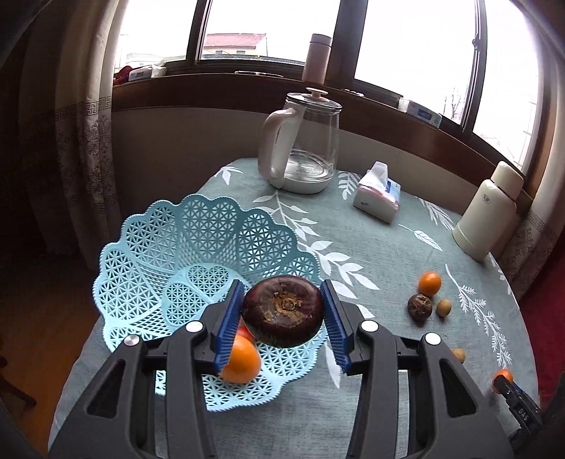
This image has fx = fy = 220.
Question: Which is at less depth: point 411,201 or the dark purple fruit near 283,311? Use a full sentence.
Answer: Comparing how far point 411,201 and the dark purple fruit near 283,311 are from the camera, the nearer is the dark purple fruit near 283,311.

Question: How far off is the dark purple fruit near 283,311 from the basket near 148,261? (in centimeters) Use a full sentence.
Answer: The vector from the basket near 148,261 to the dark purple fruit near 283,311 has a length of 17.5 centimeters.

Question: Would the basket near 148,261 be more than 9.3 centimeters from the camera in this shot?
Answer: Yes.

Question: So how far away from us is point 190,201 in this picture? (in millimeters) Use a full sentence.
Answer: From where the picture was taken, point 190,201 is about 235 millimeters away.

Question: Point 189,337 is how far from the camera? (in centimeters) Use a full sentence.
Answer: Looking through the camera, point 189,337 is about 6.7 centimeters away.

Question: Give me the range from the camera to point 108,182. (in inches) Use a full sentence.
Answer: Looking through the camera, point 108,182 is about 25.4 inches away.

